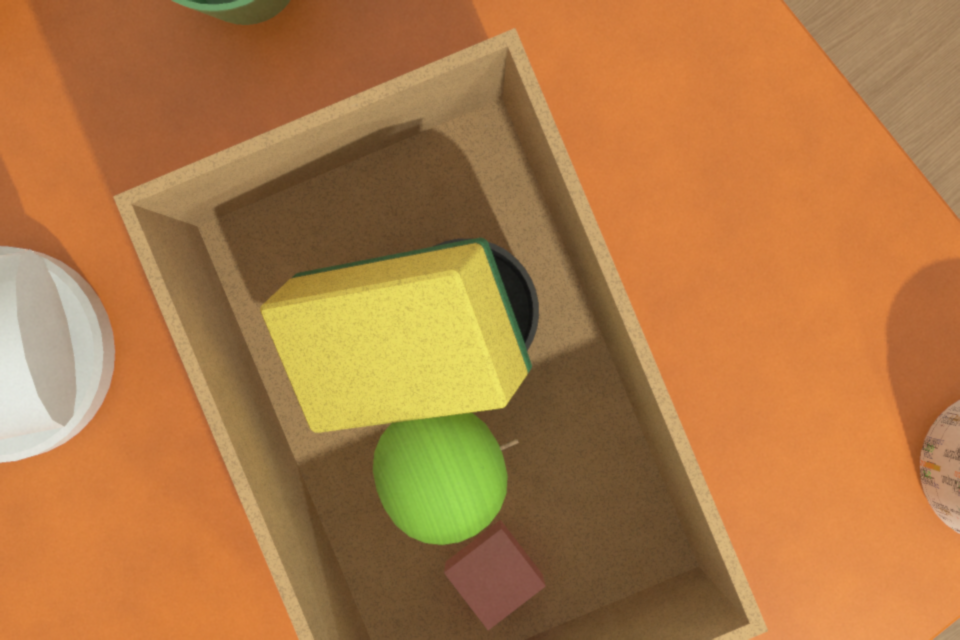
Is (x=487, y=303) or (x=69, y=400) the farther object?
(x=69, y=400)

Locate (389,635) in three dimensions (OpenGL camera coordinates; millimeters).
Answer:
(-51, -179, -881)

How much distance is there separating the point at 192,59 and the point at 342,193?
11.5 centimetres

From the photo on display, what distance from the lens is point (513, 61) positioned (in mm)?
718

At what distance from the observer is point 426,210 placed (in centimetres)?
88.1

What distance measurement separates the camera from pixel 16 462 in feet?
2.900

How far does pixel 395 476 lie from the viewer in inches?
29.86

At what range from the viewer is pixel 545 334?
881 millimetres

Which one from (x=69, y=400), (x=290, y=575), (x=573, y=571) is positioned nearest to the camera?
(x=290, y=575)

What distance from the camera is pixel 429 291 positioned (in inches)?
28.66

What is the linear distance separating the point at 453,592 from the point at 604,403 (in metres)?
0.137

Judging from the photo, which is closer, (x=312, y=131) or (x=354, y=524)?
(x=312, y=131)

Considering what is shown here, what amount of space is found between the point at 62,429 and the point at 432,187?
24.4cm

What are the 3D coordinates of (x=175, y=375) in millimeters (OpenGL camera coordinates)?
(-173, -32, -884)

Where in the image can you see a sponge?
(398, 337)

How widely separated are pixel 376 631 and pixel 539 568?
0.324 ft

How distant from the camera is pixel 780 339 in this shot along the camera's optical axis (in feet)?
2.899

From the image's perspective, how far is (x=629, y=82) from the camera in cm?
88.4
